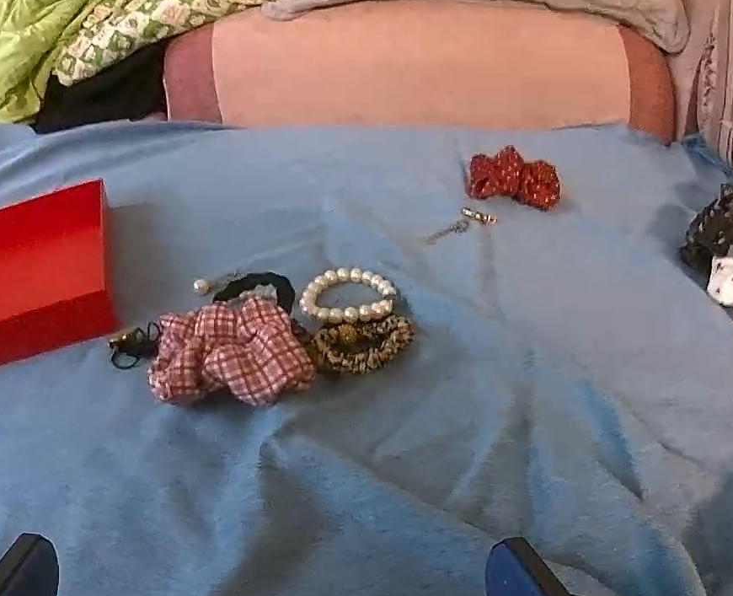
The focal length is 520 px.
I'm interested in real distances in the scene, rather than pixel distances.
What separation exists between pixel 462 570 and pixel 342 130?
23.50 inches

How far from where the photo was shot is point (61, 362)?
0.300 metres

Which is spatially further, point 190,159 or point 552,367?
point 190,159

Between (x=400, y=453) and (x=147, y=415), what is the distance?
139 millimetres

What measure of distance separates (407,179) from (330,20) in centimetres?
34.3

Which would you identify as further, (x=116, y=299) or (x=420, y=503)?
(x=116, y=299)

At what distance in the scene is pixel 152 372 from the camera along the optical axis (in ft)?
0.835

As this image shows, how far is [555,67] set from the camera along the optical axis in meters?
0.694

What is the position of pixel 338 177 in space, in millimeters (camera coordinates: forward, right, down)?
(531, -26, -126)

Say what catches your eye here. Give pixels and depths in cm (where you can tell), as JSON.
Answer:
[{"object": "red scrunchie", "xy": [516, 177], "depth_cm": 46.7}, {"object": "plaid scrunchie", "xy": [230, 352], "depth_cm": 24.7}, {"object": "leopard scrunchie", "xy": [366, 340], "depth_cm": 30.8}, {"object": "small pendant", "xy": [459, 226], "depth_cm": 44.3}, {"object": "pearl bracelet", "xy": [350, 298]}]

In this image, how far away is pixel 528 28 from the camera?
0.686m

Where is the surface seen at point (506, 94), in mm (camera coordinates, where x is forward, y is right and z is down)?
(713, 215, -305)

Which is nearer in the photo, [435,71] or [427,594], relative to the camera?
[427,594]

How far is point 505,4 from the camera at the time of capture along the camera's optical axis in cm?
68.8

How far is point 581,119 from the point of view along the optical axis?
71.9 cm

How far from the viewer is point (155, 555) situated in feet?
0.636

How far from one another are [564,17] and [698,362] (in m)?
0.621

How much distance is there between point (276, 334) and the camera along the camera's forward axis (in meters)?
0.257
